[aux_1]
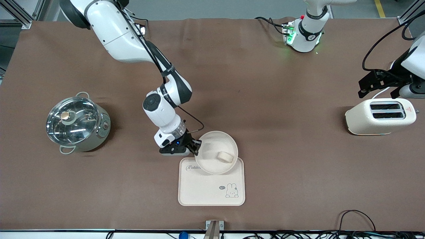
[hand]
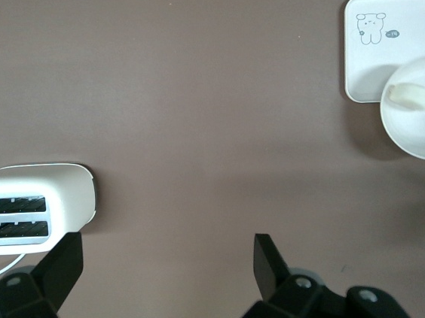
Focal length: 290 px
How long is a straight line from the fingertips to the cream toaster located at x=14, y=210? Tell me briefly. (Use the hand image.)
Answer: The fingertips are 0.437 meters from the cream toaster located at x=14, y=210.
